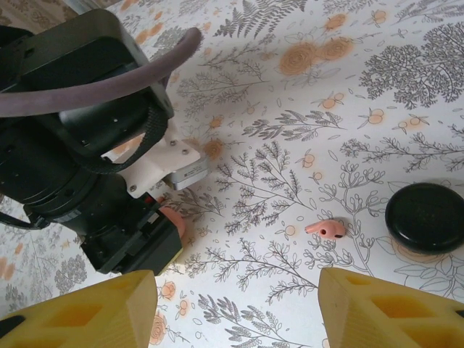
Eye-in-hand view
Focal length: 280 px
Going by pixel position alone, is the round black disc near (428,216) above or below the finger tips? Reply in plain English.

The round black disc near (428,216) appears above the finger tips in the picture.

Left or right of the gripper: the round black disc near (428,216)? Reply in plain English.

Measured against the claw, the round black disc near (428,216) lies right.

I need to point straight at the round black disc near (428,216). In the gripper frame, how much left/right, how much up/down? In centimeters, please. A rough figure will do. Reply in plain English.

The sideways and vertical offset from the gripper's axis to the round black disc near (428,216) is 13cm to the right and 3cm down.

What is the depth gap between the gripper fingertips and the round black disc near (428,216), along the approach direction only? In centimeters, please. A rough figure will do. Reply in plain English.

Along the gripper's pointing direction, the round black disc near (428,216) lies ahead of the fingertips by 9cm.

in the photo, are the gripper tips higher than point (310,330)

Yes.

